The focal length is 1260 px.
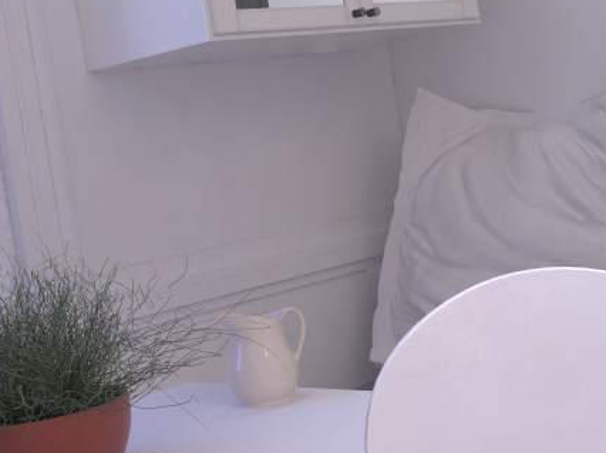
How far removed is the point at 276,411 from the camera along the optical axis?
197 cm

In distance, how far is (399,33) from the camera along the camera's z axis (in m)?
2.81

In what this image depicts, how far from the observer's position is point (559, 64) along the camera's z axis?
2878mm

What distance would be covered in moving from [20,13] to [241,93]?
59cm

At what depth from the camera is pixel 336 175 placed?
306 cm

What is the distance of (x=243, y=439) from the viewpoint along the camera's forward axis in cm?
181

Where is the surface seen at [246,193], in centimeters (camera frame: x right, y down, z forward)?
(-13, -7, 286)

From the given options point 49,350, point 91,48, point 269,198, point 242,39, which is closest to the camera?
point 49,350

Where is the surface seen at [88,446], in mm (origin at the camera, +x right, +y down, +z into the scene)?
(-276, 284, 1638)

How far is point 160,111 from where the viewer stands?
2.69 metres

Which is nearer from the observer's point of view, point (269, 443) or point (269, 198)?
point (269, 443)

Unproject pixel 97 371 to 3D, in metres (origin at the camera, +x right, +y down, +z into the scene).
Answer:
(-0.29, 0.21, 1.82)

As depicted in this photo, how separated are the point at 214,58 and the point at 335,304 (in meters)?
0.68

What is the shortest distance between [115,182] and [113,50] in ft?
0.92

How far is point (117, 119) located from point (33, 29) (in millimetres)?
263

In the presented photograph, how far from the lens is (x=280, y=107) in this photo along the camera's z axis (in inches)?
116

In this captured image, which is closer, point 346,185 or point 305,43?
point 305,43

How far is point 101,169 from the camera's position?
8.46ft

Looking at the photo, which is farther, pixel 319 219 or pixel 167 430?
pixel 319 219

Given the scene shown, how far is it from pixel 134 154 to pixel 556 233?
938 millimetres

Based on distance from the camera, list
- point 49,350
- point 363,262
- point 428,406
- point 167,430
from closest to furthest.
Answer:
point 428,406, point 49,350, point 167,430, point 363,262

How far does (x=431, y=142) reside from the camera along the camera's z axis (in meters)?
2.99

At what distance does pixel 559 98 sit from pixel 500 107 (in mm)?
170
